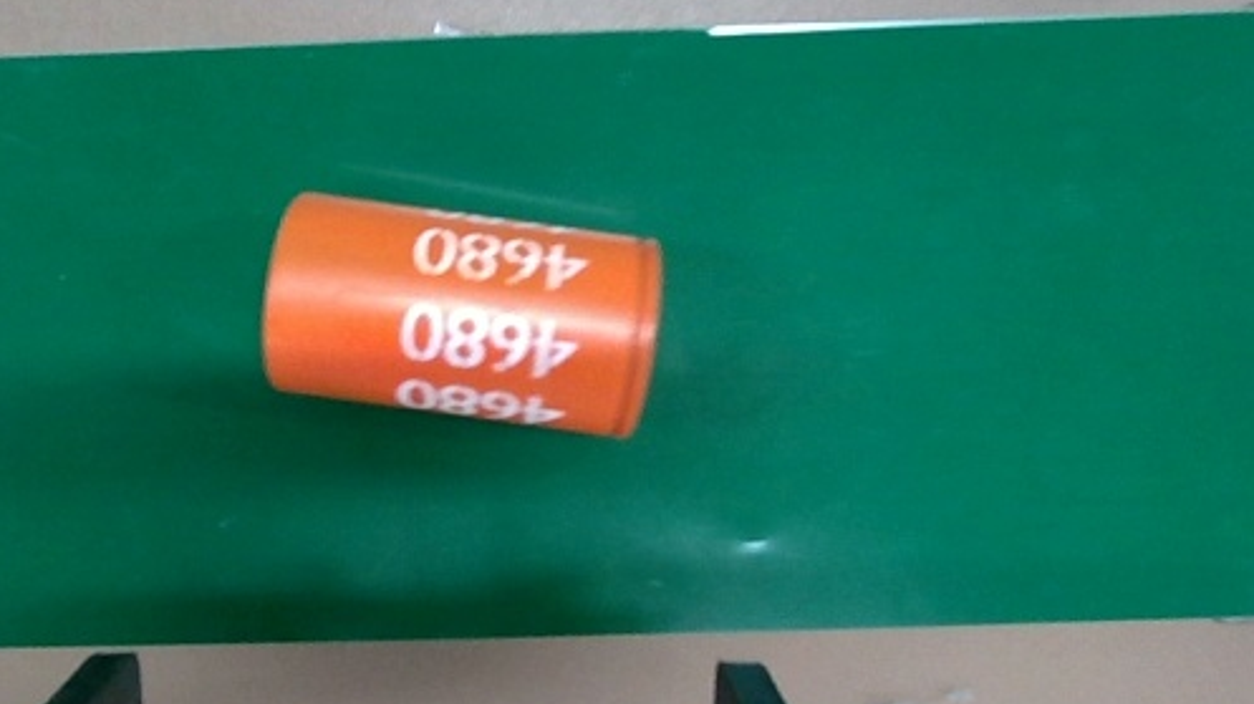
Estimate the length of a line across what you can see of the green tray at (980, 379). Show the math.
Actual size ≈ 14.5 cm
Edge pixels: (486, 41), (503, 631)
Size in the image = sqrt((503 - 486)^2 + (631 - 41)^2) = 590 px
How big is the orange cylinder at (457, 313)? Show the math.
Actual size ≈ 7.8 cm
Edge pixels: (269, 288), (654, 341)
Size in the image = sqrt((654 - 269)^2 + (341 - 288)^2) = 389 px
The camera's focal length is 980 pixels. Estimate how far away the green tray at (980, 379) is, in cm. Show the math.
Distance from the camera = focal length * actual size / size in the image = 980 * 14.5 / 590 = 24.1 cm
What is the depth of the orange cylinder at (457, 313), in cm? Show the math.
Distance from the camera = focal length * actual size / size in the image = 980 * 7.8 / 389 = 19.7 cm
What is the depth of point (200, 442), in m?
0.243
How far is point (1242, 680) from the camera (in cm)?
31.9
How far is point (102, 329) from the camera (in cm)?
24.0
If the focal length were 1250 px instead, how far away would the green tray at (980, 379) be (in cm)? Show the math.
Distance from the camera = focal length * actual size / size in the image = 1250 * 14.5 / 590 = 30.7 cm
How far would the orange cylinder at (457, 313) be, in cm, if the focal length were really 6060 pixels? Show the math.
Distance from the camera = focal length * actual size / size in the image = 6060 * 7.8 / 389 = 121.5 cm
